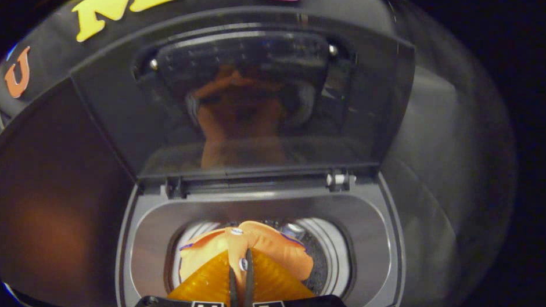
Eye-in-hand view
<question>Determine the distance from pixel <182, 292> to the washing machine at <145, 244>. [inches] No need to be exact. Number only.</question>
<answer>7</answer>
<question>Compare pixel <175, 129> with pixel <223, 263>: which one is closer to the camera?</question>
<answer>pixel <223, 263></answer>
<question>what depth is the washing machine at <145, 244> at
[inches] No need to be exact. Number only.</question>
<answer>7</answer>
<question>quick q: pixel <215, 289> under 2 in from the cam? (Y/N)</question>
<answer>N</answer>
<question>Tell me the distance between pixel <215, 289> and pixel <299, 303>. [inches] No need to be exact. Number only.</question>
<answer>2</answer>
